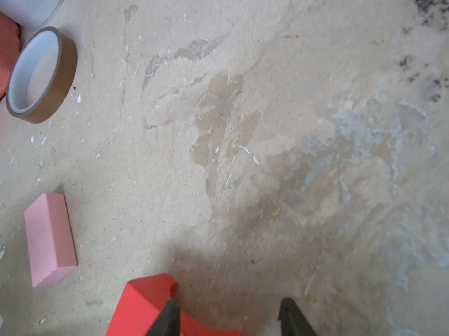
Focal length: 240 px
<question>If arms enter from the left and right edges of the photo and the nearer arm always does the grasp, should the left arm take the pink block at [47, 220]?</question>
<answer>yes</answer>
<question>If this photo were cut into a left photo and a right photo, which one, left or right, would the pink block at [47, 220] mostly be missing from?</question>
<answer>right</answer>
